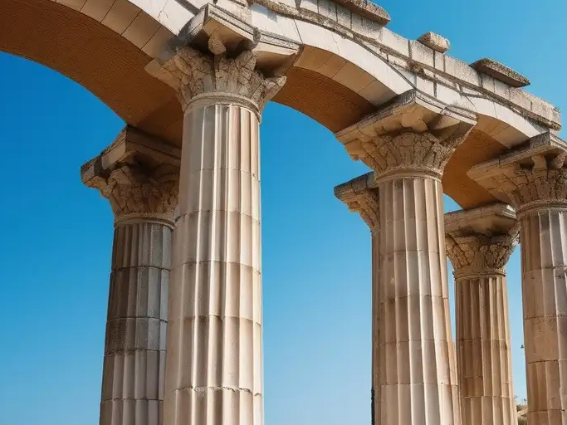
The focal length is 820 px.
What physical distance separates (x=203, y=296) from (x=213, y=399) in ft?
7.50

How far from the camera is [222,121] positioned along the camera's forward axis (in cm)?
2021

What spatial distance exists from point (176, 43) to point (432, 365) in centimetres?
1120

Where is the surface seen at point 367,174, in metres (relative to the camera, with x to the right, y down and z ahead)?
(3.19, -1.44, 31.32)

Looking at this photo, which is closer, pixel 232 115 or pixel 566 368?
pixel 232 115

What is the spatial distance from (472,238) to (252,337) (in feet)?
57.7

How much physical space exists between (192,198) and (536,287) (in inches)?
565

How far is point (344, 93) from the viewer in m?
25.6

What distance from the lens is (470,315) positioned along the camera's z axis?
3356cm

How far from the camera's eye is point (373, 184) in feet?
101

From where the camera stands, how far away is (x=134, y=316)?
25.3 m

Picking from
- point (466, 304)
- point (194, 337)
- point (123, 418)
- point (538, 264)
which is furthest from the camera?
point (466, 304)

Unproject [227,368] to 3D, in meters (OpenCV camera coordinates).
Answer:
(-1.21, 3.40, 17.92)

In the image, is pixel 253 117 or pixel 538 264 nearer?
pixel 253 117

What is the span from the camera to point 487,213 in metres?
33.6

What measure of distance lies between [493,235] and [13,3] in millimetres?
21514

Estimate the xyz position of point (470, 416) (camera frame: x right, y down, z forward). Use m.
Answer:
(7.16, 7.82, 32.05)

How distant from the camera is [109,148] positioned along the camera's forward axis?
27.0 metres

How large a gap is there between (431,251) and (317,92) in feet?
20.2

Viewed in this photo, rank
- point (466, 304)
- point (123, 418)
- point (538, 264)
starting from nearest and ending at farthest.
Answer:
point (123, 418), point (538, 264), point (466, 304)

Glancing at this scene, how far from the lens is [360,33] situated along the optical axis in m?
25.2

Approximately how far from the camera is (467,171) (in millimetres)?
31202

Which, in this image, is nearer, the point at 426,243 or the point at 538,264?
the point at 426,243
